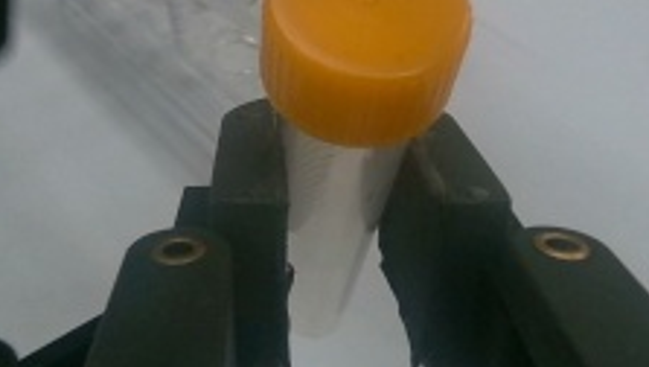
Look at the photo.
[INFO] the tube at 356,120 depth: 0.067 metres
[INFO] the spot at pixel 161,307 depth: 0.064 metres
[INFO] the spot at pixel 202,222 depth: 0.085 metres
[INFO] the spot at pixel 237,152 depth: 0.086 metres
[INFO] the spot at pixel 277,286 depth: 0.079 metres
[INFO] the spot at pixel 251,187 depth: 0.079 metres
